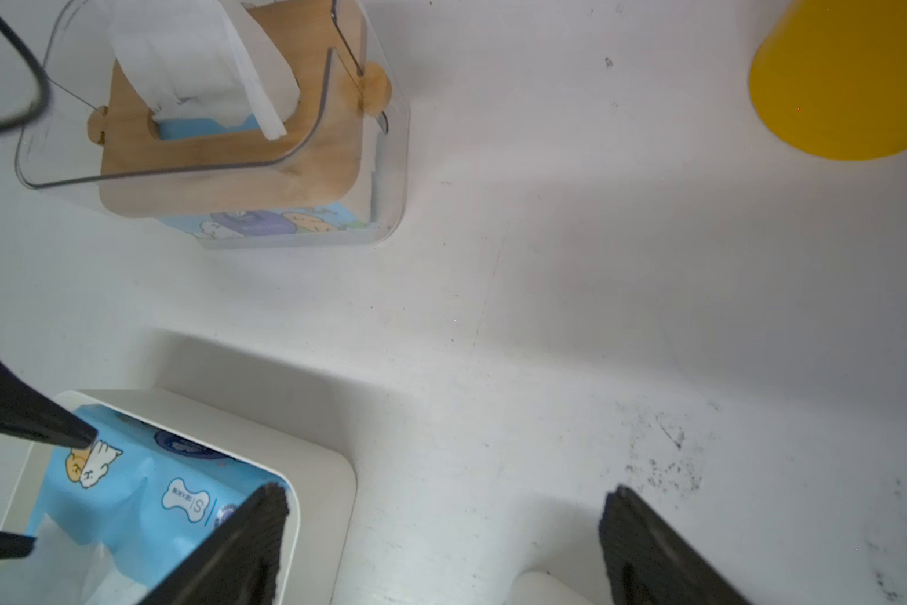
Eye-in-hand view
From the camera's perspective on the wrist, up or down to point at the bamboo plate at (231, 119)? -> Move the hand up.
Where along the depth axis is the yellow pencil cup at (864, 54), counting from the camera? -> I'd estimate 16.8 cm.
What would it take, sideways and vertically, for the arm to point at the yellow pencil cup at (864, 54)? -> 18.3 cm right and 9.6 cm up, then it's aligned.
Can you see if the bamboo plate at (231, 119) is left of the fingertips? Yes or no? -> yes
Quick one: depth of the bamboo plate at (231, 119)? -> Maybe 23.0 cm.
fingertips—the blue pack at (128, 494) distance? -> Looks like 18.0 cm.
